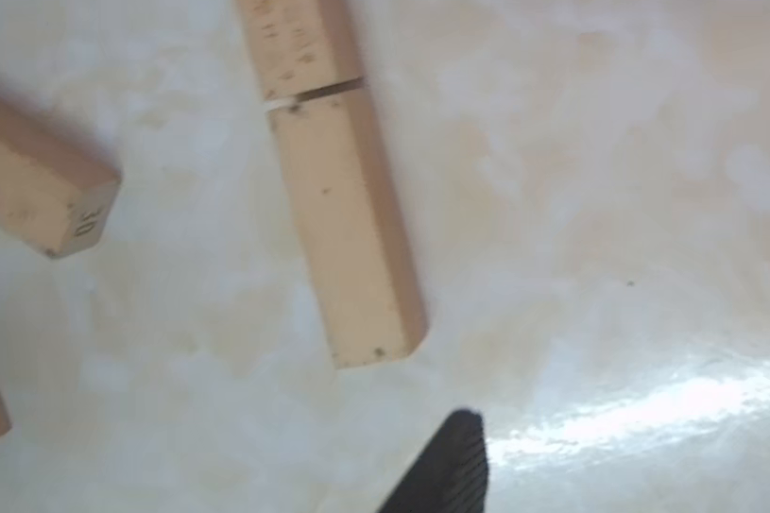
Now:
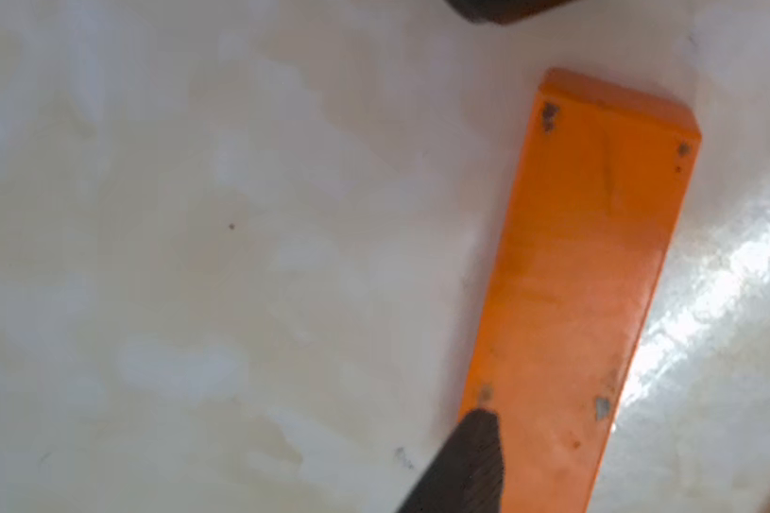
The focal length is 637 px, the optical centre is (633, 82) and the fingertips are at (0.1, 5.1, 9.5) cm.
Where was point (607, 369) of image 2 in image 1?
out of view
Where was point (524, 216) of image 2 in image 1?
out of view
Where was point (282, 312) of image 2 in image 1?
out of view
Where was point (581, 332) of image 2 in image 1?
out of view
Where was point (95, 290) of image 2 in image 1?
[756, 102]
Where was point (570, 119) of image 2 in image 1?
out of view
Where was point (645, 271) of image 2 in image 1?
out of view
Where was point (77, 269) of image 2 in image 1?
[760, 84]
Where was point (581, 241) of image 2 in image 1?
out of view
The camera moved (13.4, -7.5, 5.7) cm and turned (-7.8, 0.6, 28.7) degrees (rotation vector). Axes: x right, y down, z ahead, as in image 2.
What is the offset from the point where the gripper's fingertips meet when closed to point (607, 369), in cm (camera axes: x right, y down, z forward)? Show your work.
In image 1: out of view, so can't triangulate
Depth ≈ 11.7 cm
Right of the camera ≈ -0.5 cm
Down from the camera ≈ 4.9 cm
Offset = (right, down, depth) − fingertips = (-0.5, 4.9, 11.7) − (0.1, 5.1, 9.5) = (-0.6, -0.2, 2.2) cm
Between the fingers? no
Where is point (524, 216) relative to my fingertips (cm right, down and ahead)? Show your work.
In image 1: out of view, so can't triangulate
Depth ≈ 11.0 cm
Right of the camera = (x − centre x) × depth / focal length = (524 − 633) × 11.0 / 637 = -1.9 cm
Down from the camera = (y − centre y) × depth / focal length = (216 − 82) × 11.0 / 637 = 2.3 cm
Offset = (right, down, depth) − fingertips = (-1.9, 2.3, 11.0) − (0.1, 5.1, 9.5) = (-2.0, -2.8, 1.5) cm
Between the fingers? no
